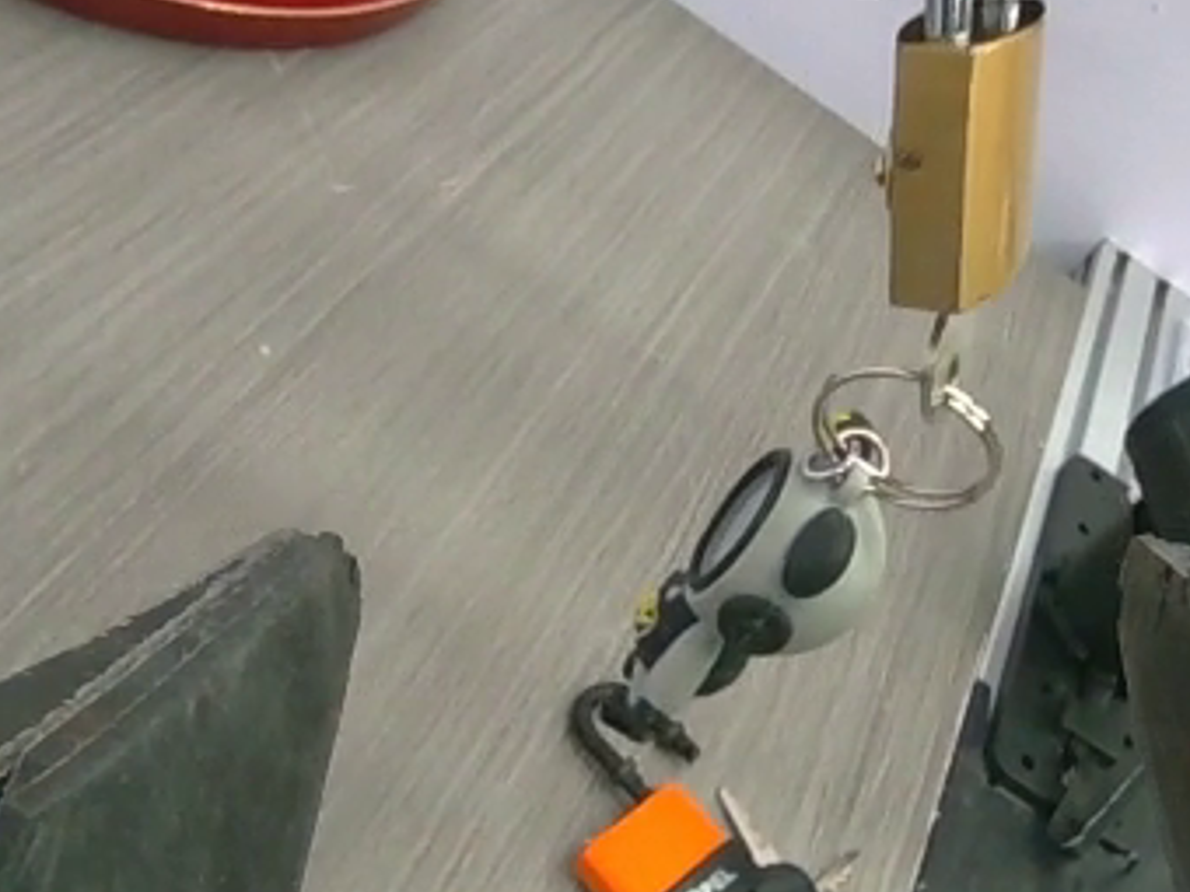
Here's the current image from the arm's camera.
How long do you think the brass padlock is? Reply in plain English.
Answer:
At full length, the brass padlock measures close to 2.6cm.
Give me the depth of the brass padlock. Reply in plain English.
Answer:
The brass padlock lies at roughly 12.4cm from the camera.
